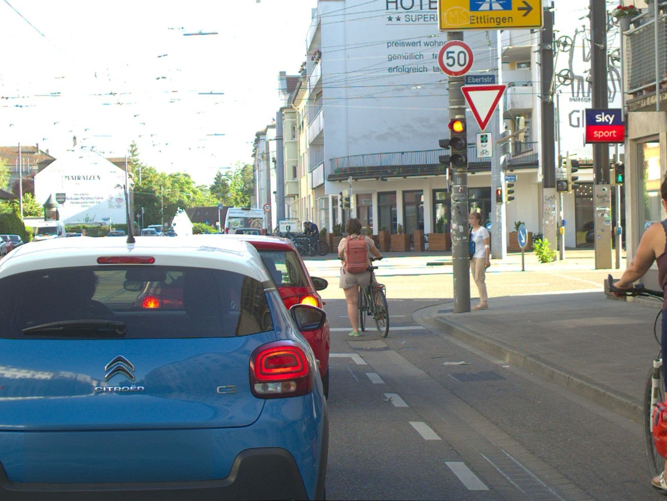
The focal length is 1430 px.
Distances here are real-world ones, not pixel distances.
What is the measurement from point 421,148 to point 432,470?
6547cm

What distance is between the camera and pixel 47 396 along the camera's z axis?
559 cm

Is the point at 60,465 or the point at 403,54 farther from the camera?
the point at 403,54

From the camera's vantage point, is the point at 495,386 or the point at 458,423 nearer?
the point at 458,423

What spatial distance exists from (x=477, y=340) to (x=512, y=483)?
10196mm

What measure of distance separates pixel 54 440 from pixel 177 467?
1.60 feet

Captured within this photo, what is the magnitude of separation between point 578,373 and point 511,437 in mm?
3103

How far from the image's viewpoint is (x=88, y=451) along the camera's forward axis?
5.55m

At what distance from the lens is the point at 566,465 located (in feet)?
30.6

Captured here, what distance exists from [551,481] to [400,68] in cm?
6608

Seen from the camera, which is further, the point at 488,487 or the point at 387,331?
the point at 387,331

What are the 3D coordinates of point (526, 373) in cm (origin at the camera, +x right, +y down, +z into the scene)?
(201, 127, 1493)

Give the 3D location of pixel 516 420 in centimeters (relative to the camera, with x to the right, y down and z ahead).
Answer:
(146, 135, 1144)

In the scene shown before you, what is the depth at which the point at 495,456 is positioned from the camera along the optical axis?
9.78m

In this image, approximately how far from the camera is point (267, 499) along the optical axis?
560cm

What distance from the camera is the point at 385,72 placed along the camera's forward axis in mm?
73906

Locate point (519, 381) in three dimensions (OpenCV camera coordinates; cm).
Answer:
(183, 128, 1408)

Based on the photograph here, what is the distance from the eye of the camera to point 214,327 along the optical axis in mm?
5601

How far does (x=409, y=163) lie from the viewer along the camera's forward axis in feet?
243

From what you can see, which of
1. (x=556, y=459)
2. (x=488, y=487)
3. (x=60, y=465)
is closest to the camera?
(x=60, y=465)

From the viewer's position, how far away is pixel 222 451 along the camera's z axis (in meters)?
5.51

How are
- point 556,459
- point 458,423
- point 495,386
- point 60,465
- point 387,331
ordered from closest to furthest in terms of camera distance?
point 60,465 → point 556,459 → point 458,423 → point 495,386 → point 387,331

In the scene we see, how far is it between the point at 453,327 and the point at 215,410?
15.6 m
